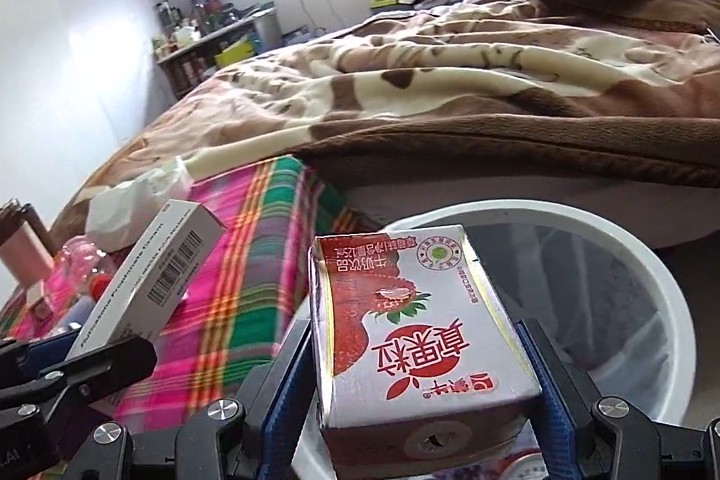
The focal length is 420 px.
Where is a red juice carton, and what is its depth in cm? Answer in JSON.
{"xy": [422, 345], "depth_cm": 9.9}
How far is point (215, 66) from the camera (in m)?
2.24
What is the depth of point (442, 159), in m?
0.52
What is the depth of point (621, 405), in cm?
7.4
